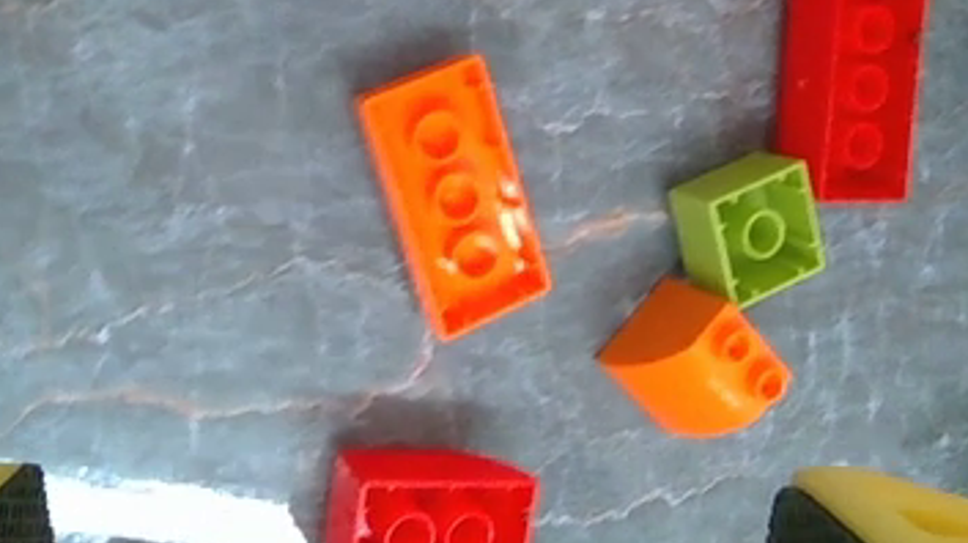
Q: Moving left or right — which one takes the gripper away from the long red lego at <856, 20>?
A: Left
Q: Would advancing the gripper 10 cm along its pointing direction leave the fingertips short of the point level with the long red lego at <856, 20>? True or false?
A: True
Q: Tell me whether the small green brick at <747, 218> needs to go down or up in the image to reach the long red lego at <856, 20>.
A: Up
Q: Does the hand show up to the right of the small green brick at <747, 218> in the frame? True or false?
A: False
